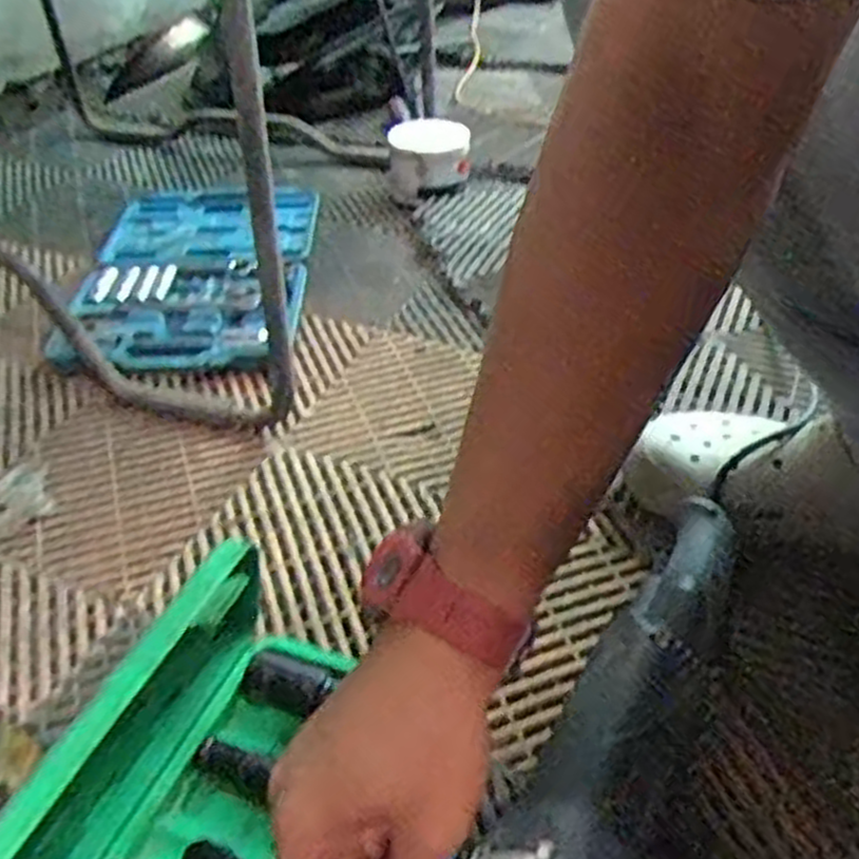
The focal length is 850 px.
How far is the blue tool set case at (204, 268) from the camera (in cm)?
97.1
